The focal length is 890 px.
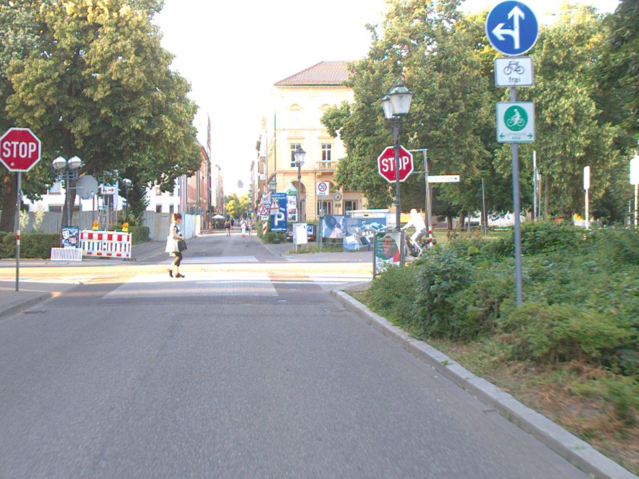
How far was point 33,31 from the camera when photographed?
36106mm

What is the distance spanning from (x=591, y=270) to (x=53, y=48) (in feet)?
102

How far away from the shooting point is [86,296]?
1920 cm

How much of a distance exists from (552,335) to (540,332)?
113 millimetres

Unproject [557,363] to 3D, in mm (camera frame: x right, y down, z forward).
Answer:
(2141, 1070, 8221)

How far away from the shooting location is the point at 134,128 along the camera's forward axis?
119 ft

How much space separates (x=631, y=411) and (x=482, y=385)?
6.66 ft

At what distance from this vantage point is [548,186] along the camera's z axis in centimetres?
4061

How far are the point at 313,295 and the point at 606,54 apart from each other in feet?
27.6

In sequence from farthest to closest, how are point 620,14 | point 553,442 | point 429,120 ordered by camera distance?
point 429,120, point 620,14, point 553,442

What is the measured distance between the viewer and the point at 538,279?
35.3ft

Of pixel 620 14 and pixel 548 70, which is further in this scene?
pixel 548 70

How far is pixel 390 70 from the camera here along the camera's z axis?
4845 cm

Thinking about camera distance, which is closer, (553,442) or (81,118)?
(553,442)

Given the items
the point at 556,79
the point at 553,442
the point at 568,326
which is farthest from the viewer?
the point at 556,79

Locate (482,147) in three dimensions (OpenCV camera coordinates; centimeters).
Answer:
(1040, -566, 5774)

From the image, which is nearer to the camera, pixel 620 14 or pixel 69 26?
pixel 620 14

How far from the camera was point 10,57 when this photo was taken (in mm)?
34800

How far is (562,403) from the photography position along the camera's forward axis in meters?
7.23

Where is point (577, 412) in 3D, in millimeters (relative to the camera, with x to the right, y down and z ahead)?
(1950, 1250, 6921)

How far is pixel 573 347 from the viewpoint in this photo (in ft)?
26.3

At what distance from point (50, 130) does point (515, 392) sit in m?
39.0

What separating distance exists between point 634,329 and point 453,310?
3511mm
